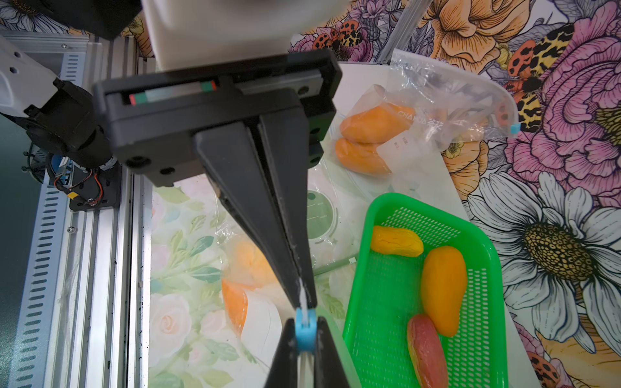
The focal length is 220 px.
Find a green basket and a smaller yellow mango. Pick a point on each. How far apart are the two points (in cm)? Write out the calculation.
Green basket: at (385, 302), depth ≈ 42.1 cm
Smaller yellow mango: at (399, 241), depth ≈ 42.2 cm
Gap across the image ≈ 11.3 cm
Depth gap = 42.2 − 42.1 = 0.1 cm
Straight-line distance = √(gap across the image² + depth gap²) = √(11.3² + 0.1²) = 11.3 cm
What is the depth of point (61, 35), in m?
0.487
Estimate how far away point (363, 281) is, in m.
0.340
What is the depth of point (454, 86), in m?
0.320
